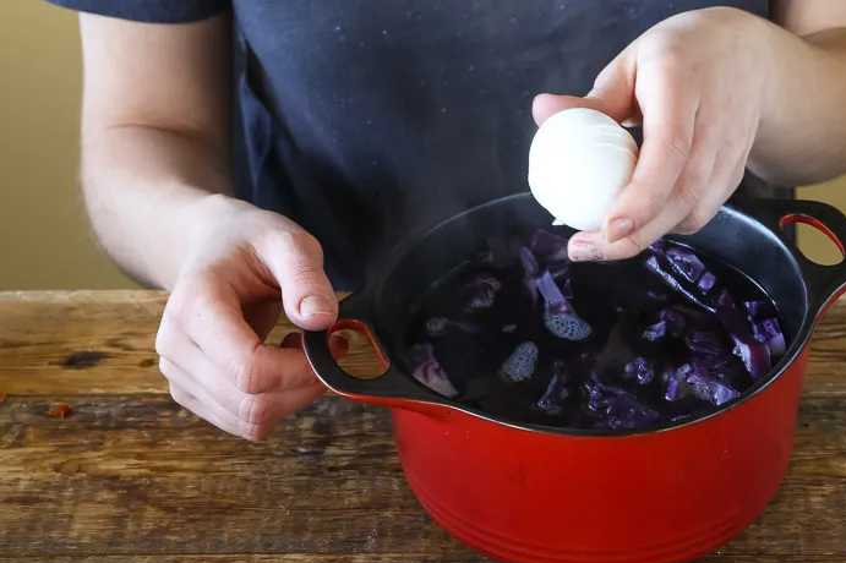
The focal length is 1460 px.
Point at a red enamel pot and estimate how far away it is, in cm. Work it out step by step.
Pixel: (598, 468)
Endpoints: (402, 448), (803, 375)
Span in pixels = √((803 - 402)² + (448 - 375)²) = 408 px
Physical span ≈ 20.4 cm
Depth = focal length × physical span / span in pixels = 1460 × 20.4 / 408 = 73.0 cm
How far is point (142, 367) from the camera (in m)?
0.914
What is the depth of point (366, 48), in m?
0.958
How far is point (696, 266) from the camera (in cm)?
82.4
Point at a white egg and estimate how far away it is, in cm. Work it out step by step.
Pixel: (580, 165)
Endpoints: (567, 225), (593, 110)
Span in pixels = √((593 - 567)² + (225 - 110)²) = 118 px
Physical span ≈ 5.7 cm
Depth = focal length × physical span / span in pixels = 1460 × 5.7 / 118 = 70.5 cm
